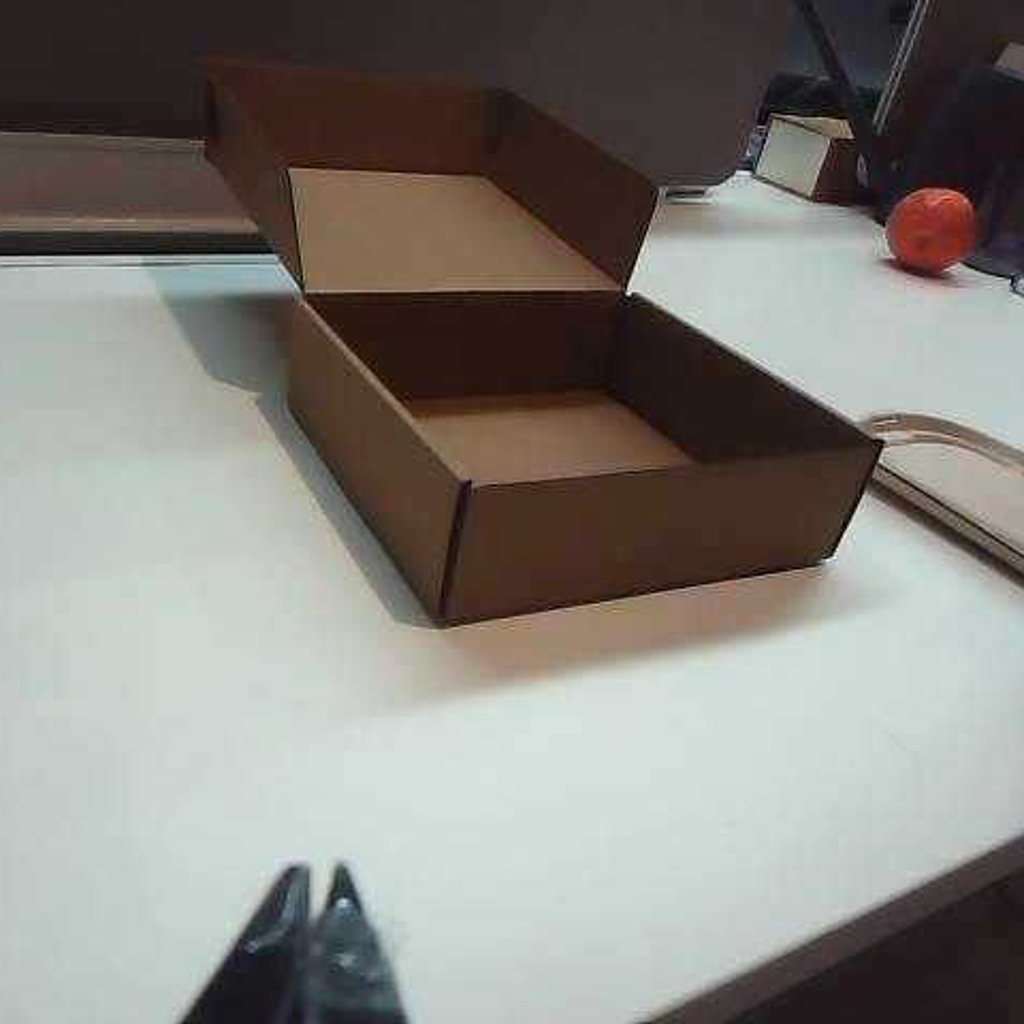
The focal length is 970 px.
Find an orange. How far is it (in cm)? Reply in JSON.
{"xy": [929, 229], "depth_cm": 90.3}
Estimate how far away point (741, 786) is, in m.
0.320
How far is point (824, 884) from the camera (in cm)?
29.1
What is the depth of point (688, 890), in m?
0.282
